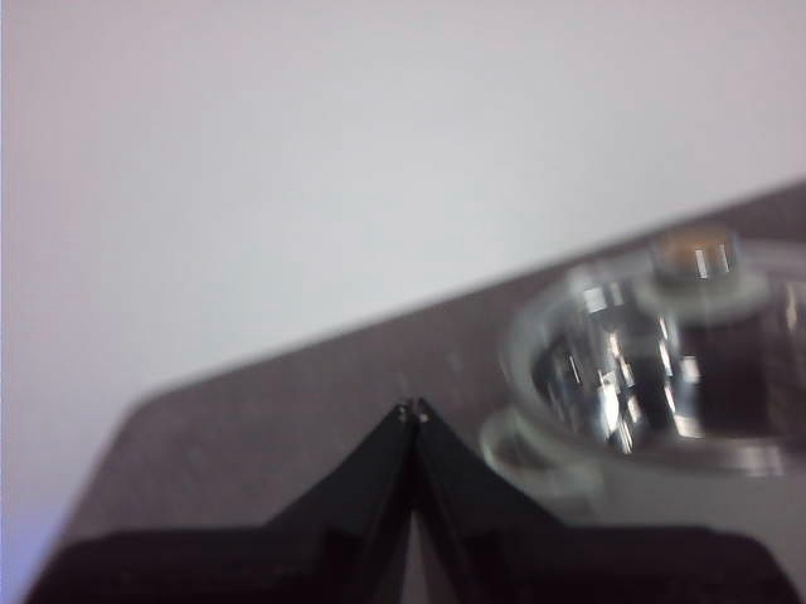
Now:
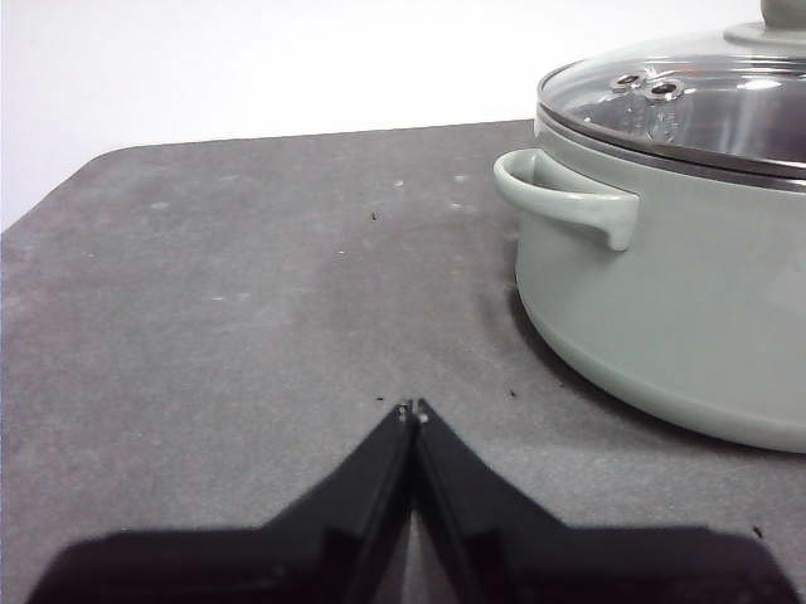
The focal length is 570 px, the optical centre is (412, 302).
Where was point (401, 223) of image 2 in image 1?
hidden
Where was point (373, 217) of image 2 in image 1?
hidden
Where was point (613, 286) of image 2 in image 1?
hidden
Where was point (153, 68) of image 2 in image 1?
[167, 323]
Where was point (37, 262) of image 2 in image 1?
hidden
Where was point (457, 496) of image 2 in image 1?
on the gripper
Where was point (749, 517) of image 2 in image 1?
out of view
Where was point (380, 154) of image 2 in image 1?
[379, 349]
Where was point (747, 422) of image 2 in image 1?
out of view
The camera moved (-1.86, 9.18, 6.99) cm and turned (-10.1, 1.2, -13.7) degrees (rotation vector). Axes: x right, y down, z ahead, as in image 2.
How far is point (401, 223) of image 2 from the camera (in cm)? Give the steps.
In image 1: hidden, so can't triangulate
Depth ≈ 50.3 cm
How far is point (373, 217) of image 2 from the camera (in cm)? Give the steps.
In image 1: hidden, so can't triangulate
Depth ≈ 51.6 cm
